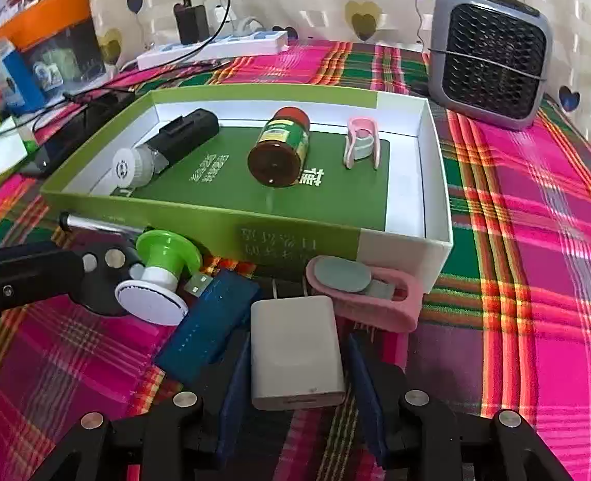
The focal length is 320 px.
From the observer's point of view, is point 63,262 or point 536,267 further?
point 536,267

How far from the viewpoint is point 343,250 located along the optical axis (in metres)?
0.13

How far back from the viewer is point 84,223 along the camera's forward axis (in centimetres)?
15.4

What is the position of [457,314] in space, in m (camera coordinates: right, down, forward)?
(0.074, 0.033, 0.129)

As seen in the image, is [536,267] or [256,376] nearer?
[256,376]

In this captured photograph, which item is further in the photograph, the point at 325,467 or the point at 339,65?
the point at 339,65

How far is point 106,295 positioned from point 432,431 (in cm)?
13.9

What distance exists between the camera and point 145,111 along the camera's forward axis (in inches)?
9.83

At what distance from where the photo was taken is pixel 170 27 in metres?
0.49

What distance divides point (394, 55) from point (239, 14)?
0.28 m

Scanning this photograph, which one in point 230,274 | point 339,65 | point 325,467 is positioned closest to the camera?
point 325,467

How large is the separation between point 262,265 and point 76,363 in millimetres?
108

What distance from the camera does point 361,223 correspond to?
168 millimetres

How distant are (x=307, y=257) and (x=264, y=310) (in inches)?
1.29

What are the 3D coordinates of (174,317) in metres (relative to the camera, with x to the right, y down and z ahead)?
(-0.052, 0.033, 0.126)

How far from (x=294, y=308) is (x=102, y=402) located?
0.10m

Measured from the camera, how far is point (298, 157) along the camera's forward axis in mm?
174

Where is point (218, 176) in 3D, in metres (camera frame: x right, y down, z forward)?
(-0.050, -0.042, 0.201)

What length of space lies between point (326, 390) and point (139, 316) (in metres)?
0.09

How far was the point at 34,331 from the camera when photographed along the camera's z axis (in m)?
0.13

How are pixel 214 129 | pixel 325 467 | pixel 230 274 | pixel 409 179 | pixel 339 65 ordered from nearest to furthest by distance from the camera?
pixel 325 467, pixel 230 274, pixel 409 179, pixel 214 129, pixel 339 65

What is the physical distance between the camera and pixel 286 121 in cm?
18.5

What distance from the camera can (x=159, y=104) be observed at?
25.8 cm
